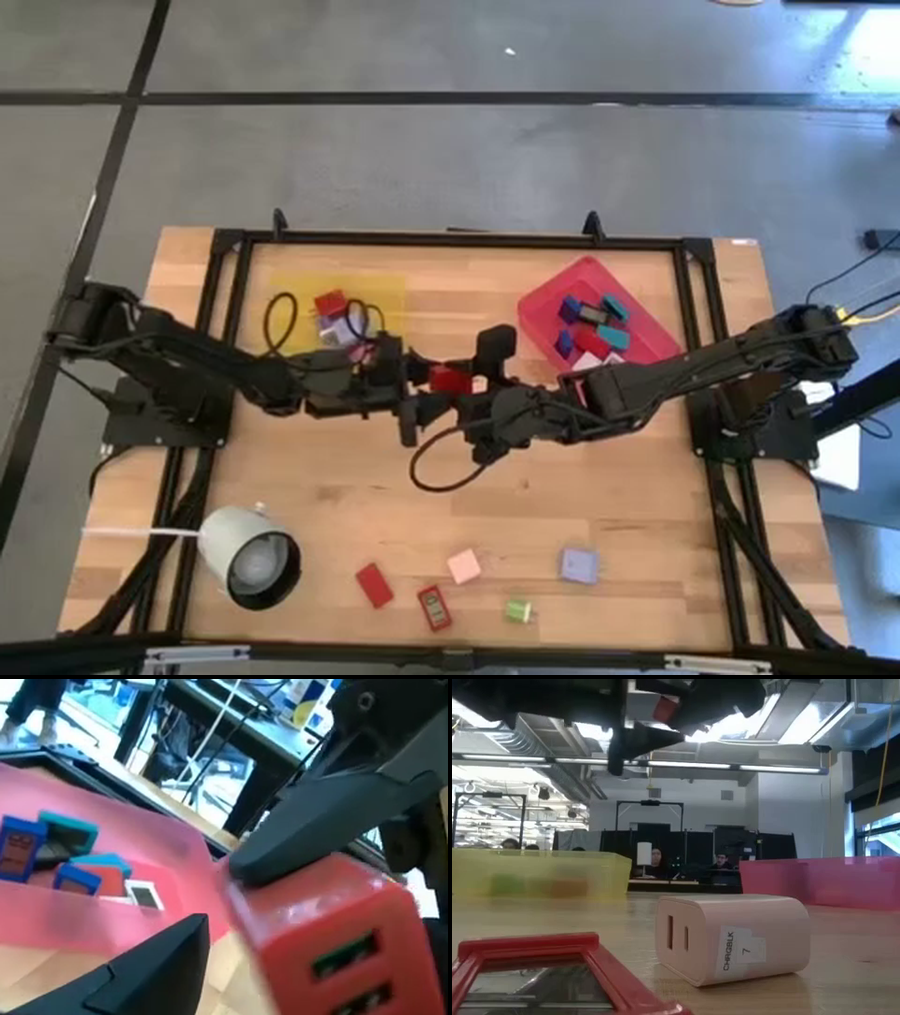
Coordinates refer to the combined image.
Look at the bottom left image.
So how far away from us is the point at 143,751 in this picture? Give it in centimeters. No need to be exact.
approx. 231 centimeters
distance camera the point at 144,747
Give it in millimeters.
approx. 2294 millimeters
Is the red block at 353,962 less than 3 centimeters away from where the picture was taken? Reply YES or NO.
NO
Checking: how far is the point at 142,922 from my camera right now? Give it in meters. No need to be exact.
approx. 0.36 meters
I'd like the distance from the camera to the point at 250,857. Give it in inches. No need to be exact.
approx. 3 inches
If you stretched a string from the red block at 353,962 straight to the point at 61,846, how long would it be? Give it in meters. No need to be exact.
approx. 0.43 meters
